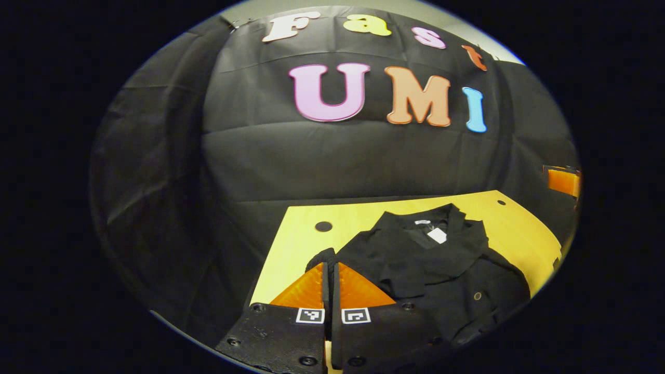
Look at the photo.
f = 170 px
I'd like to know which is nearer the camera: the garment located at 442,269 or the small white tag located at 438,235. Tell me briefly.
It looks like the garment is nearer.
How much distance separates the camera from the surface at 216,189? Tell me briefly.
62.0 cm, roughly.
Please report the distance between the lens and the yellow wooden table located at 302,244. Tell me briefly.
It's 37.5 cm away.
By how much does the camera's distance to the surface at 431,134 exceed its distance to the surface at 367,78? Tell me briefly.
That's about 8.3 cm.
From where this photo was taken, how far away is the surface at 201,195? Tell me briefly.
That's 51.6 cm.
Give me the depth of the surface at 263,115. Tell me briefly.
About 53.2 cm.
